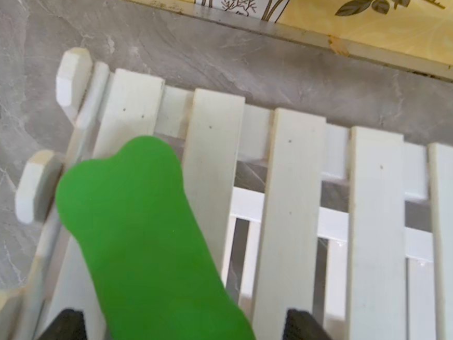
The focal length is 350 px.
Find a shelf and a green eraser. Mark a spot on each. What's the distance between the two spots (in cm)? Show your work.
Shelf: at (374, 209), depth ≈ 12.8 cm
Green eraser: at (141, 262), depth ≈ 9.9 cm
Offset in the image plane ≈ 8.3 cm
Depth offset = 12.8 − 9.9 = 2.9 cm
Straight-line distance = √(offset in the image plane² + depth offset²) = √(8.3² + 2.9²) = 8.8 cm
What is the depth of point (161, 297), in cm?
9.6
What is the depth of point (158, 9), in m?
0.48
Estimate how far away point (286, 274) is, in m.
0.12
